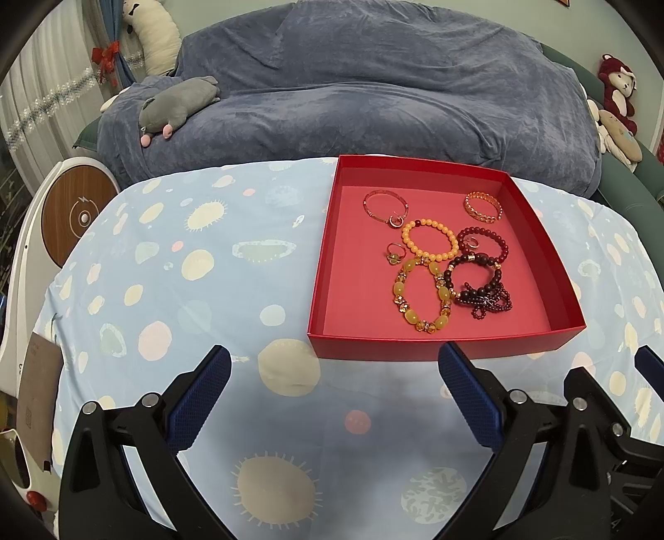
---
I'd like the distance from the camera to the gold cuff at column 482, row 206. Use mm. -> The gold cuff at column 482, row 206 has a depth from the camera of 304 millimeters.
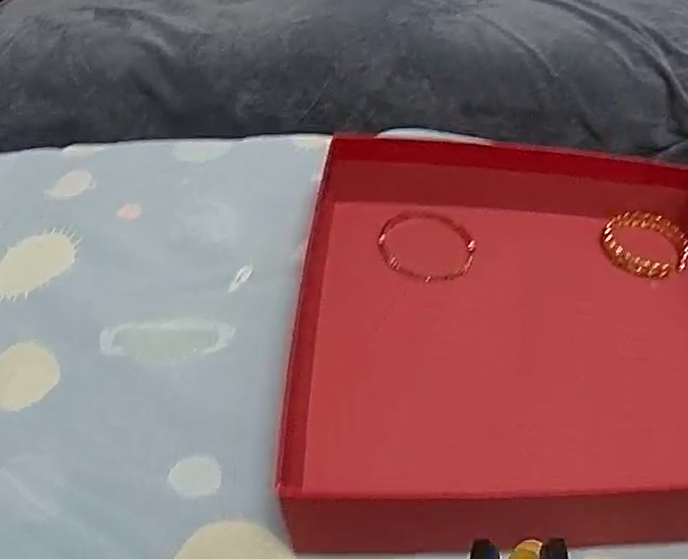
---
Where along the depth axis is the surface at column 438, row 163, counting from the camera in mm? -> The surface at column 438, row 163 appears at a camera distance of 392 millimeters.
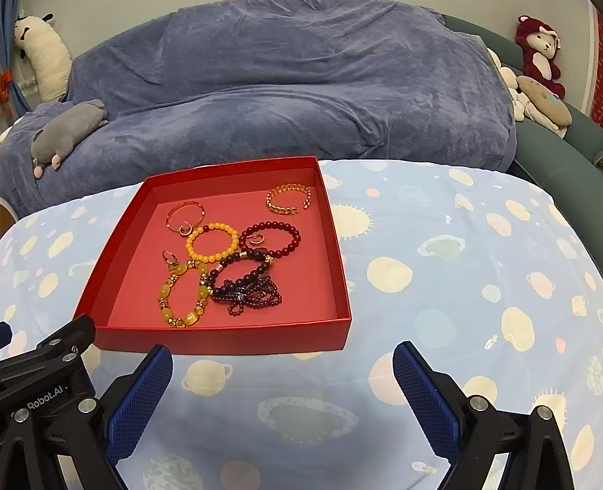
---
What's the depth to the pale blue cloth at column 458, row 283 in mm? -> The scene depth at the pale blue cloth at column 458, row 283 is 251 millimeters.
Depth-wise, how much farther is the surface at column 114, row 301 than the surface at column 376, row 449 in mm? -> The range offset of the surface at column 114, row 301 beyond the surface at column 376, row 449 is 94 millimeters.
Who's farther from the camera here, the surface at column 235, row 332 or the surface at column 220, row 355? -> Depth comparison of the surface at column 235, row 332 and the surface at column 220, row 355: the farther is the surface at column 220, row 355.
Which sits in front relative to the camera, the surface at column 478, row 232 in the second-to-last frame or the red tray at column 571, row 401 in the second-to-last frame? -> Looking at the surface at column 478, row 232 in the second-to-last frame and the red tray at column 571, row 401 in the second-to-last frame, the camera sits closer to the red tray at column 571, row 401 in the second-to-last frame.
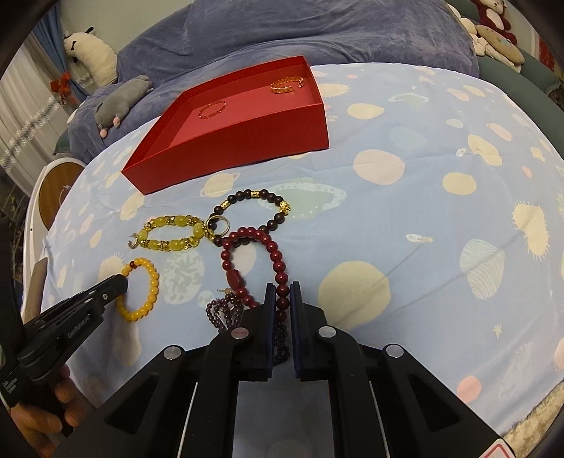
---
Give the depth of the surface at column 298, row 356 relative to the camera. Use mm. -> The estimated depth of the surface at column 298, row 356 from the camera is 67 millimeters.
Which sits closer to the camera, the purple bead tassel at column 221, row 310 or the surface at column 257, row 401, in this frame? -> Of the purple bead tassel at column 221, row 310 and the surface at column 257, row 401, nearest the camera position is the surface at column 257, row 401.
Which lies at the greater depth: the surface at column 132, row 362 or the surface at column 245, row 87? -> Of the surface at column 132, row 362 and the surface at column 245, row 87, the one with the larger depth is the surface at column 245, row 87.
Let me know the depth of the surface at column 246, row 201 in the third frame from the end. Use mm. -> The camera is separated from the surface at column 246, row 201 in the third frame from the end by 419 millimeters.
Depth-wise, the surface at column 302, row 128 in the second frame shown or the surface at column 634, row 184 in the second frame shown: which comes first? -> In the depth comparison of the surface at column 302, row 128 in the second frame shown and the surface at column 634, row 184 in the second frame shown, the closer one is the surface at column 634, row 184 in the second frame shown.
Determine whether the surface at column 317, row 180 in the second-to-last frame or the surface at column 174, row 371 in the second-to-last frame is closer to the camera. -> The nearer to the camera, of the surface at column 317, row 180 in the second-to-last frame and the surface at column 174, row 371 in the second-to-last frame, is the surface at column 174, row 371 in the second-to-last frame.
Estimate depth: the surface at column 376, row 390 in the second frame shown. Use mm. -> The camera sees the surface at column 376, row 390 in the second frame shown at a depth of 299 millimeters.
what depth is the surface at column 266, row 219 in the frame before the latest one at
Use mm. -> Seen from the camera, the surface at column 266, row 219 in the frame before the latest one lies at a depth of 329 millimeters.
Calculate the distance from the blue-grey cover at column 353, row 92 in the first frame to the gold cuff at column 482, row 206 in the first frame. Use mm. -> Measured in 3D, the distance from the blue-grey cover at column 353, row 92 in the first frame to the gold cuff at column 482, row 206 in the first frame is 746 millimeters.
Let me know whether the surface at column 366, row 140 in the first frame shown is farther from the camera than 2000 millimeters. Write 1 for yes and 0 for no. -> 0
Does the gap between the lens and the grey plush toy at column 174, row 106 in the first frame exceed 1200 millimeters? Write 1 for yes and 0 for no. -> 0
